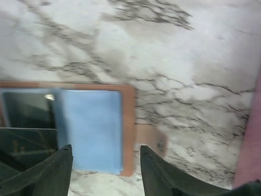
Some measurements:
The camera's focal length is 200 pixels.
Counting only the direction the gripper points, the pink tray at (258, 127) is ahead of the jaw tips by 0.9 inches.
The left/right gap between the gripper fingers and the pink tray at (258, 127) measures 5.0 inches to the right.
